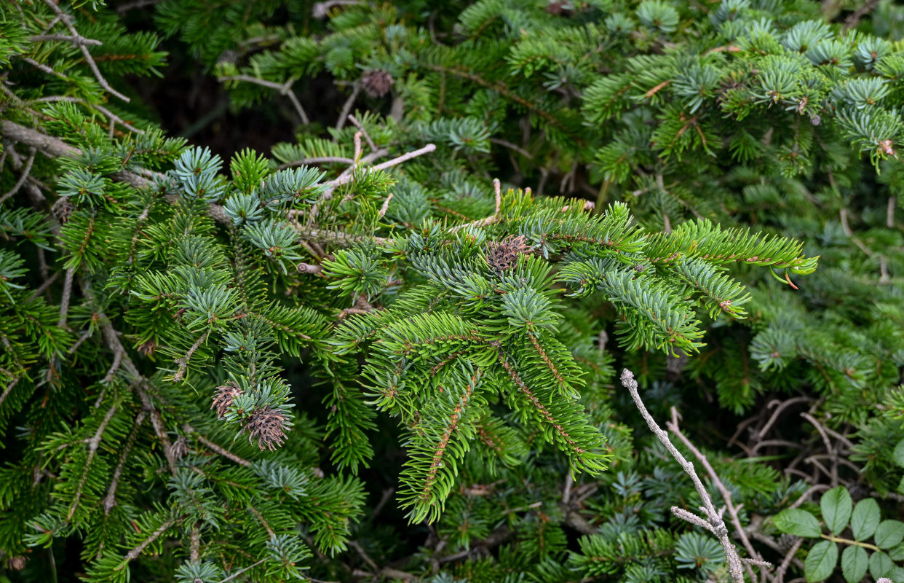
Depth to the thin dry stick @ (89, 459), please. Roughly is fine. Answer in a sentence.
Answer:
Relative to the camera, the thin dry stick @ (89, 459) sits at a depth of 0.75 meters.
